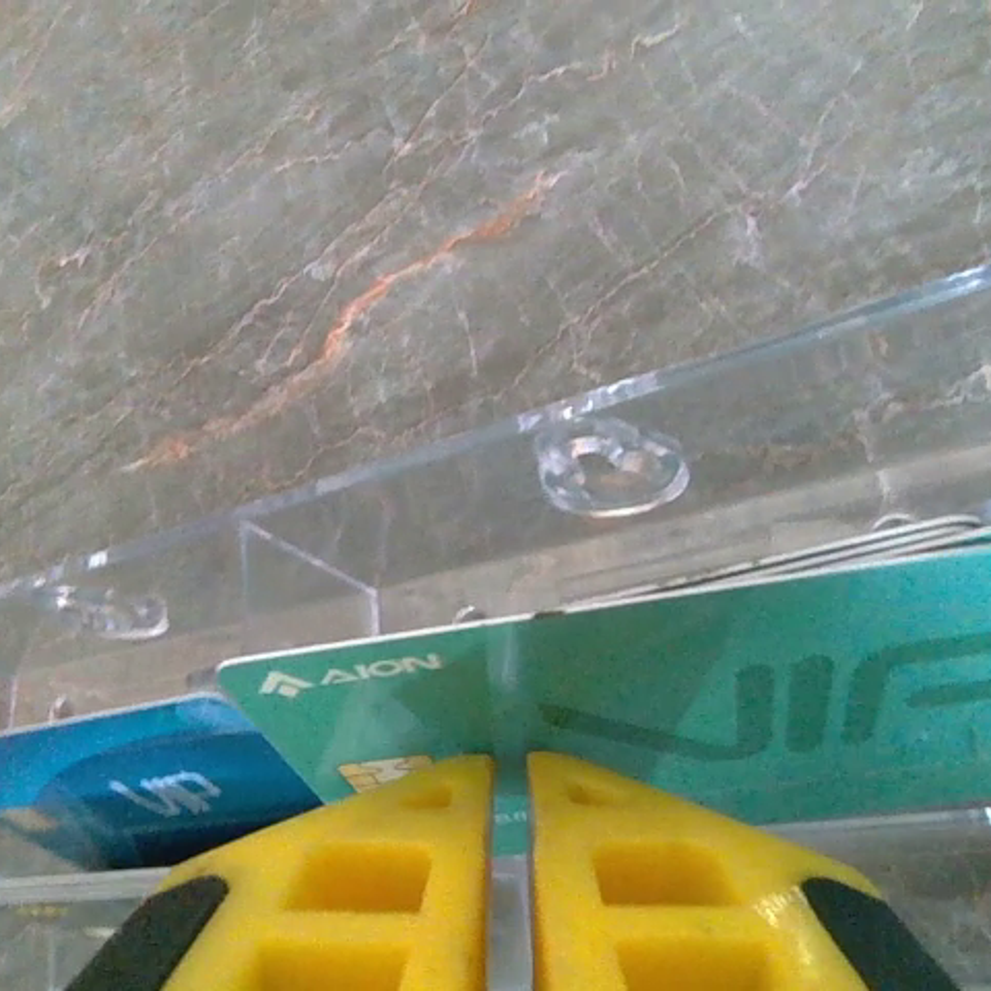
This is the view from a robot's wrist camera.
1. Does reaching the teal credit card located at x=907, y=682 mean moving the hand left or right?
right
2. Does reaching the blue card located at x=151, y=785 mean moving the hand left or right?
left
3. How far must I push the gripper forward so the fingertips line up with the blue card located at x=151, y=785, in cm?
3 cm
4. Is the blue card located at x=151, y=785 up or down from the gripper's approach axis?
down
